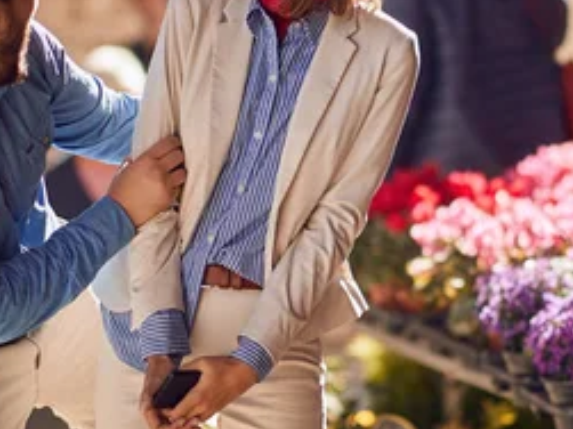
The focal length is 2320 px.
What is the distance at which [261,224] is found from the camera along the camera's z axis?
390cm

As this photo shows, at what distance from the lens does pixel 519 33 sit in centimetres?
700

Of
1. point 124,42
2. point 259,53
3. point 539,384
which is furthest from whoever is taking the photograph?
point 124,42

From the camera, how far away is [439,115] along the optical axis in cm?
702

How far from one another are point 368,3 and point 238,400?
27.8 inches

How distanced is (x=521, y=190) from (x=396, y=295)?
46 centimetres

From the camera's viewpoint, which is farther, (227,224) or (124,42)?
(124,42)

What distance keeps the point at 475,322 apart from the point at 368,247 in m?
0.74

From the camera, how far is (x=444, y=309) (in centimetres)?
612

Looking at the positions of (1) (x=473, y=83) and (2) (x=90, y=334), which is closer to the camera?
(2) (x=90, y=334)

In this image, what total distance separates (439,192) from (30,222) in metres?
2.44

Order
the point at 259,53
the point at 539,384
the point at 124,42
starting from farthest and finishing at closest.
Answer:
the point at 124,42 > the point at 539,384 > the point at 259,53

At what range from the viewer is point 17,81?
155 inches

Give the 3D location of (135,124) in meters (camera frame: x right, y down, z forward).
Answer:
(-0.26, -0.16, 4.09)

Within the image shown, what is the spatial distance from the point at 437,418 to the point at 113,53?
1.62 m

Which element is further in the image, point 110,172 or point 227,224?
point 110,172

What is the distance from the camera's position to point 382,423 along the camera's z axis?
5431mm

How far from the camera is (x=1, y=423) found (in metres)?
4.08

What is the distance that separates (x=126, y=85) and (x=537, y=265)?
212 cm

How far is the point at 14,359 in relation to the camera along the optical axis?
411 cm

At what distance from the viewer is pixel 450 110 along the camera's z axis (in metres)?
6.99

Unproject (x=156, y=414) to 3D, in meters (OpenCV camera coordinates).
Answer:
(-0.21, 0.32, 3.77)

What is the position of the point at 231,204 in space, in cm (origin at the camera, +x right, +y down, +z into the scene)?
(-9, -2, 391)
